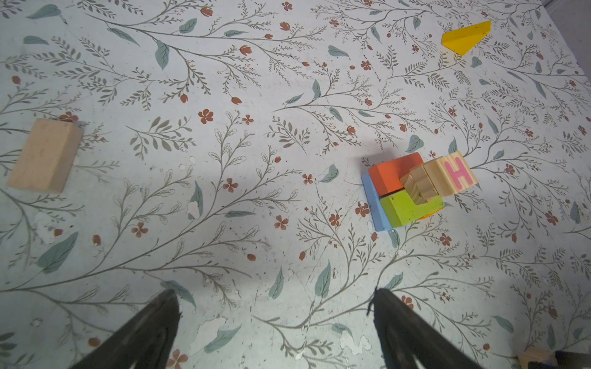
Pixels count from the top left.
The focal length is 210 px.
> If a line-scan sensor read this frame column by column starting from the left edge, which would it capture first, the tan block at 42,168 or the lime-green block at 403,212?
the tan block
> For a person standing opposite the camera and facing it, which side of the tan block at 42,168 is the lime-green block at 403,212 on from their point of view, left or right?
left
